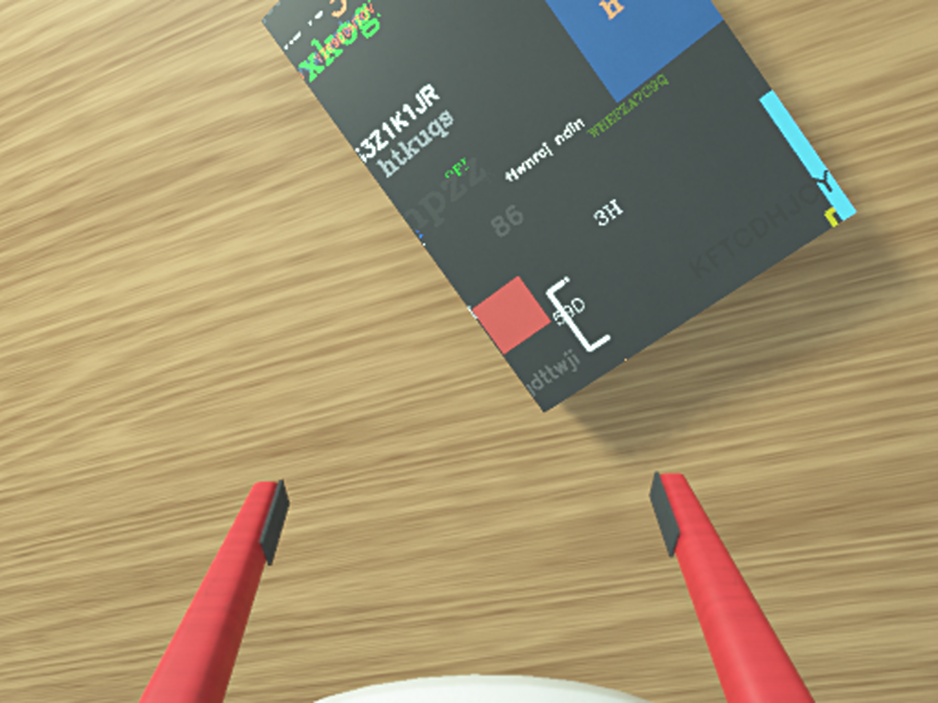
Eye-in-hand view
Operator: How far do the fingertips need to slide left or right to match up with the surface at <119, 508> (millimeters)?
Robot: Estimate: 193 millimeters to the left.
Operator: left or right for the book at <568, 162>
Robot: Going by the photo, right.
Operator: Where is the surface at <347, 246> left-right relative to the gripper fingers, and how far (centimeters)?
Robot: 5.4 centimeters to the left, roughly.
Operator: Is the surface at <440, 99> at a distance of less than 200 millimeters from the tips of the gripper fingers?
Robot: yes
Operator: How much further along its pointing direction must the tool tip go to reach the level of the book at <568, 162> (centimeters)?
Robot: 12.3 centimeters ahead.
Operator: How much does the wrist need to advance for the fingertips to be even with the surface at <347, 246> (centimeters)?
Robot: 15.8 centimeters.
